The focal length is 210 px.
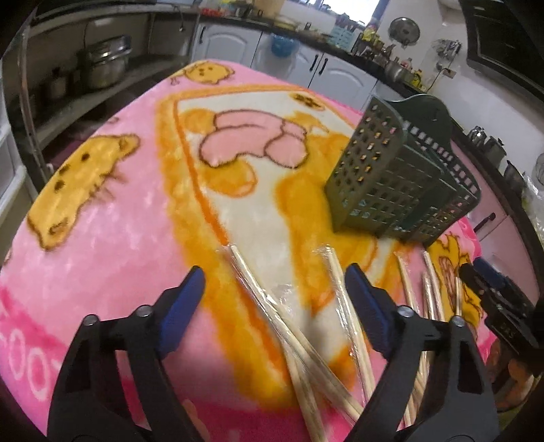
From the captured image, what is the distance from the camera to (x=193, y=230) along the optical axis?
0.153m

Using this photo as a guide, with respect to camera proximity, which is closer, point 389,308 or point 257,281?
point 389,308

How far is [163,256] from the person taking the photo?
0.132 metres

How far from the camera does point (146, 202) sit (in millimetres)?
153

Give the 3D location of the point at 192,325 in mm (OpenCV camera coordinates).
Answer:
(-49, 68, 111)

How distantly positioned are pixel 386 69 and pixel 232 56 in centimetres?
107.4

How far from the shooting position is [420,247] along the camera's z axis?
9.21 inches

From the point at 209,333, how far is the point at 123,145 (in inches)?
8.29

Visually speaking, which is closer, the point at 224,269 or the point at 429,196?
the point at 224,269

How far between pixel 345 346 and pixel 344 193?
0.137m

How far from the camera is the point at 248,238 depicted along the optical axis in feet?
0.537

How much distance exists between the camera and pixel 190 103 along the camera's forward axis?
0.904 ft

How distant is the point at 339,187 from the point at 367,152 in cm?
5.1

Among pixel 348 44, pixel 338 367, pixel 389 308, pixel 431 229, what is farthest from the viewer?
pixel 348 44

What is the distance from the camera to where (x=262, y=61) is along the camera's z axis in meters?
1.075

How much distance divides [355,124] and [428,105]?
0.307 meters

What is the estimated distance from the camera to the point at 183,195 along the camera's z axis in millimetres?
169

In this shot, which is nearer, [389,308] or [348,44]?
[389,308]

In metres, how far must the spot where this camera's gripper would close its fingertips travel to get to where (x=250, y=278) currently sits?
0.019

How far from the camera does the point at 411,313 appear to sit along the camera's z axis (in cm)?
6.5

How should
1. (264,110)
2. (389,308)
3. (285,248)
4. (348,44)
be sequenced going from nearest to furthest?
1. (389,308)
2. (285,248)
3. (264,110)
4. (348,44)

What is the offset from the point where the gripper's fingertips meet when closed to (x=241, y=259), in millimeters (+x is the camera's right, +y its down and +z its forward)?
(-21, -4, 14)

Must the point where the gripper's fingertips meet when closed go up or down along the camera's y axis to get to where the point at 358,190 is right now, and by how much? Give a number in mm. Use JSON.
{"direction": "up", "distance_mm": 57}

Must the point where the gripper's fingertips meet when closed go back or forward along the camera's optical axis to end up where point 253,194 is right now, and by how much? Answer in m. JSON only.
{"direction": "forward", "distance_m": 0.065}

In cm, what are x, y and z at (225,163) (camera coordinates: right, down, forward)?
(-4.8, -5.5, 21.0)

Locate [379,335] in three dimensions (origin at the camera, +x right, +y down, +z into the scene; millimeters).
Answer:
(43, 47, 66)

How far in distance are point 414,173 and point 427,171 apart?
1.5 cm
